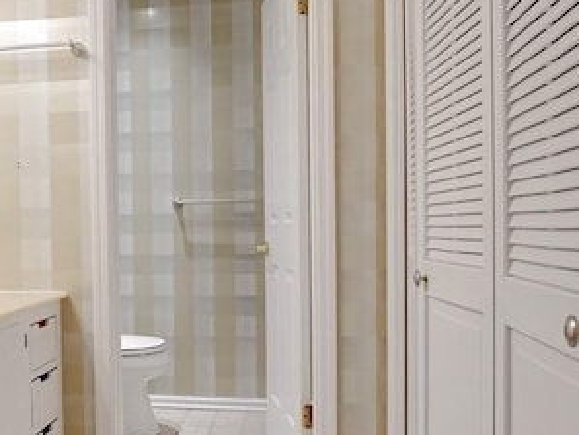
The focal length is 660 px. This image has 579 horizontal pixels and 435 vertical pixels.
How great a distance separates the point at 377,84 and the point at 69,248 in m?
1.24

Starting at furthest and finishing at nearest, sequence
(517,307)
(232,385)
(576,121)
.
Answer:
(232,385)
(517,307)
(576,121)

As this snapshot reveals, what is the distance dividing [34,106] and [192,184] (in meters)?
1.46

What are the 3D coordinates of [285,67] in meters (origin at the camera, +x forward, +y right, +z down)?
(2.69, -0.03, -0.60)

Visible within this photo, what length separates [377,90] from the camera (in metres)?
2.34

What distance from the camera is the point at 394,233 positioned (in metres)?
2.26

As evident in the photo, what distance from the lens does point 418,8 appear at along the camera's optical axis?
1681 mm

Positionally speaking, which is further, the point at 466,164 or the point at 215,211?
the point at 215,211

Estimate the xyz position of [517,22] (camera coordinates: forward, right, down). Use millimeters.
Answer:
(1086, 338, -295)

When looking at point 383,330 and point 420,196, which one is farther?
point 383,330

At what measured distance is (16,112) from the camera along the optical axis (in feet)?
7.77

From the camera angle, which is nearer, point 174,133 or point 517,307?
point 517,307

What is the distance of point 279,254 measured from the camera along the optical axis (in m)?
2.79

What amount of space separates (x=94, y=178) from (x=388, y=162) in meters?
1.03

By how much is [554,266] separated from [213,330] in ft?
9.74

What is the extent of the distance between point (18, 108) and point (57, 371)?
0.99 metres

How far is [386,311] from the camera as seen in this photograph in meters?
2.33

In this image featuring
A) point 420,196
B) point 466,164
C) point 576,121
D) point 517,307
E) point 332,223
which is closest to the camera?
point 576,121

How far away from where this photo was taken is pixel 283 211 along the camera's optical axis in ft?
8.85

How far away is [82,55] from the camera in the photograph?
7.68ft

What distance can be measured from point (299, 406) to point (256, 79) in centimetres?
197

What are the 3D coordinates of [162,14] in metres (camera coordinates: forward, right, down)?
(3.77, -0.74, -1.16)

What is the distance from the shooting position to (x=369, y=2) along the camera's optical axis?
2.34 m
